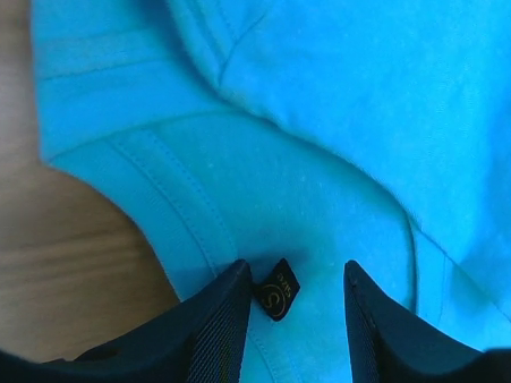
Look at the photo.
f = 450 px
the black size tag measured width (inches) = 0.6
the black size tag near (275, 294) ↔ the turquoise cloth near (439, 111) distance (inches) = 3.6
